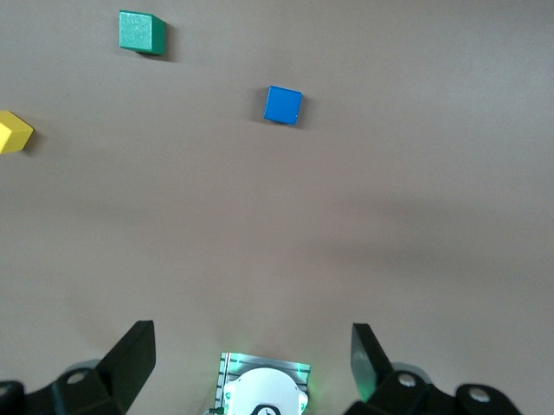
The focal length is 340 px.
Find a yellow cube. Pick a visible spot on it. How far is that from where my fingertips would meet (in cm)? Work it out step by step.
Where the fingertips would meet: at (257, 330), depth ≈ 16.4 cm
Yellow cube: at (16, 131), depth ≈ 53.7 cm
Forward = object depth - fingertip depth = 53.7 - 16.4 = 37.3 cm
Right of the fingertips ≈ -41.6 cm
Down from the fingertips ≈ -18.5 cm
Straight-line distance = √(forward² + right² + down²) = √(37.3² + (-41.6)² + (-18.5)²) = 58.9 cm
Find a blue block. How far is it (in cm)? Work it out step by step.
Location: (283, 101)
Edges: (266, 102), (299, 108)
Span in the image = √((299 - 266)² + (108 - 102)²) = 34 px
True span ≈ 5.0 cm
Depth = focal length · true span / span in the image = 340 · 5.0 / 34 = 50.0 cm
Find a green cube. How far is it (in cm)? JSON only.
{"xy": [141, 29], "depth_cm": 47.5}
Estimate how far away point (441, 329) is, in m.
0.683
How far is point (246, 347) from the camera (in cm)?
70.7
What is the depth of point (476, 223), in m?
0.610
